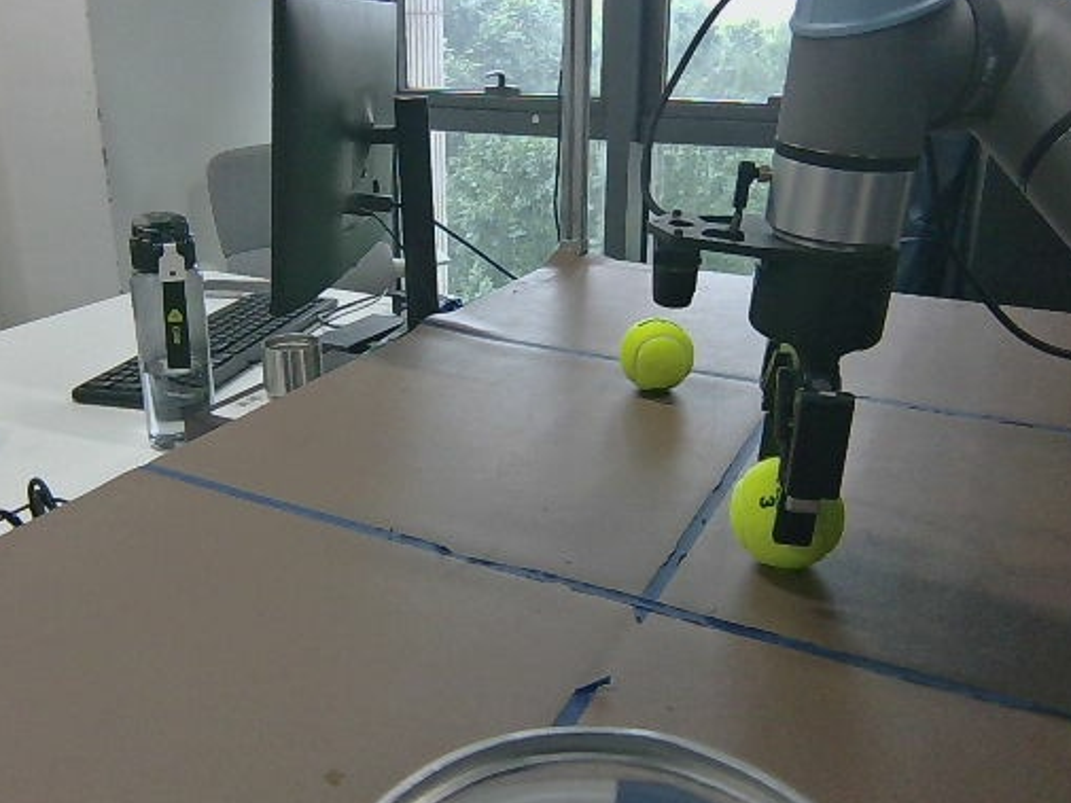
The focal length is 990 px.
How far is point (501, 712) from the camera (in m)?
0.483
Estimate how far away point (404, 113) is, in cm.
118.6
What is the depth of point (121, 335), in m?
1.360
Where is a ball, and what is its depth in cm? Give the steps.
Position in the image: (658, 346)
Endpoints: (620, 354), (692, 354)
Apparent span = 692 - 620 = 72 px
Real span: about 6.4 cm
Distance from the camera = focal length * real span / apparent span = 990 * 6.4 / 72 = 88.0 cm
